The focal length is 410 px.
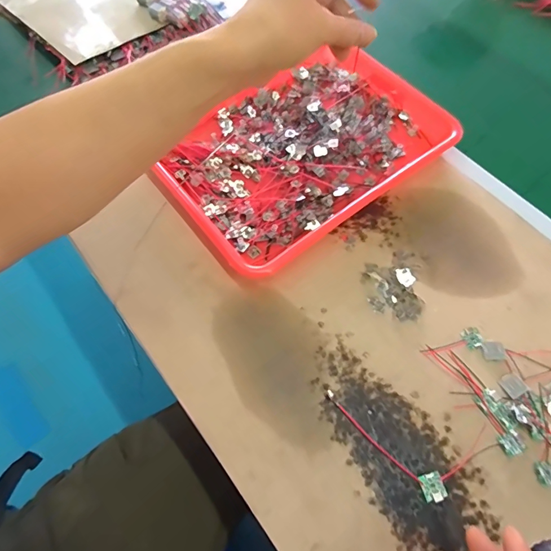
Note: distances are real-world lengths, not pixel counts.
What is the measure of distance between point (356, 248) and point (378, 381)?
5.48 inches

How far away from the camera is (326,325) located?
399 millimetres

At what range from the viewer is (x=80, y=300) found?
1161mm

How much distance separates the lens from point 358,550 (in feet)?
1.05

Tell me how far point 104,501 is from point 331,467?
286 millimetres

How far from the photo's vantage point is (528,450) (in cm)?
35.2

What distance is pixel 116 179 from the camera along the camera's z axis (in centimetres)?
33.6

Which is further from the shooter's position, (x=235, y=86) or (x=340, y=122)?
(x=340, y=122)

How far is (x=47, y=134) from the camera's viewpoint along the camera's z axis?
28.8 cm

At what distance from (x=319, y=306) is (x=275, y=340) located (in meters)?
0.06

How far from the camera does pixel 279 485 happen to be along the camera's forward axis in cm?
33.9

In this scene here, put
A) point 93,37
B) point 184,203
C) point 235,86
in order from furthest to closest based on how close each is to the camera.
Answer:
1. point 93,37
2. point 184,203
3. point 235,86

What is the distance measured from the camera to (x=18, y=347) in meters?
1.14

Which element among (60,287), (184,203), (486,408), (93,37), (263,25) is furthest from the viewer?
(60,287)

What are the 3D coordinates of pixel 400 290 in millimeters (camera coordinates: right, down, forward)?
(128, 14, 416)

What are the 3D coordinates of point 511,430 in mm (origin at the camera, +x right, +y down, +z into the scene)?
(204, 133, 358)

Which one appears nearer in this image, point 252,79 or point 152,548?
point 252,79

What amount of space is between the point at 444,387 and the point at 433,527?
0.361 feet

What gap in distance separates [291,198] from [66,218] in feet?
0.74

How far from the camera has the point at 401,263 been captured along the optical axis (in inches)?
16.94

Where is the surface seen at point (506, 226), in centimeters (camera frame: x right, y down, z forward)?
(26.5, -5.7, 46.1)

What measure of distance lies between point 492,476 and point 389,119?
0.41 metres
